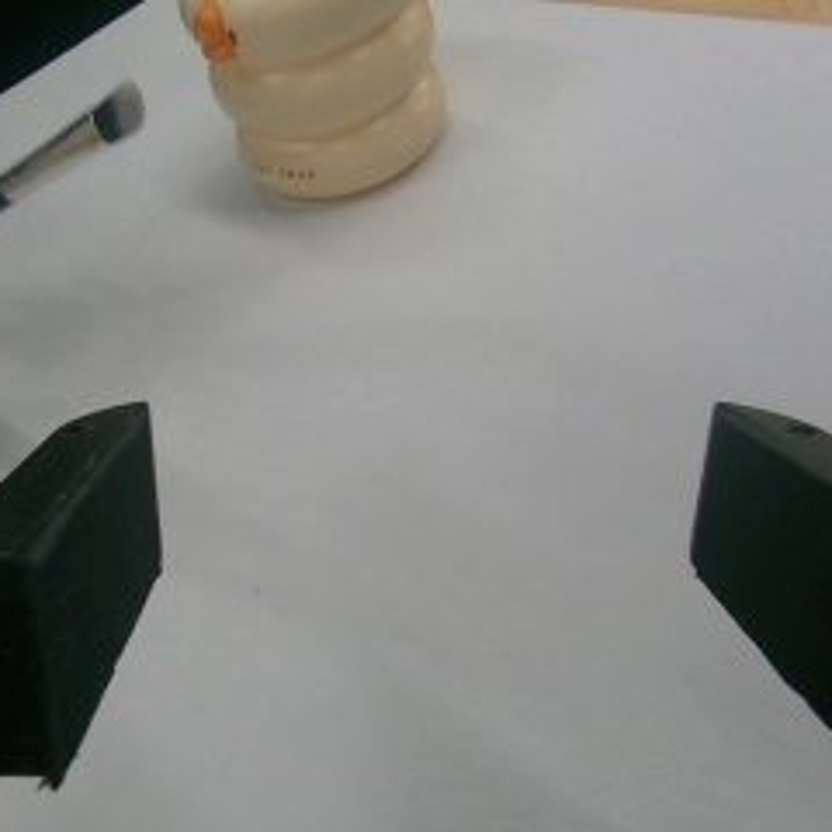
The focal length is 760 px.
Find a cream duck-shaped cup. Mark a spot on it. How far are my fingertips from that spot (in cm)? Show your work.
Where the fingertips would meet: pixel (415, 459), depth: about 11.2 cm
Cream duck-shaped cup: pixel (324, 74), depth: about 29.8 cm
Forward = object depth - fingertip depth = 29.8 - 11.2 = 18.6 cm
Right of the fingertips: about -2.1 cm
Down from the fingertips: about -14.2 cm
Straight-line distance = sqrt(forward^2 + right^2 + down^2) = sqrt(18.6^2 + (-2.1)^2 + (-14.2)^2) = 23.5 cm
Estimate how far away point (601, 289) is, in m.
0.271
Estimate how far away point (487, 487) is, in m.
0.232
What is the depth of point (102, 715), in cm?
21.7
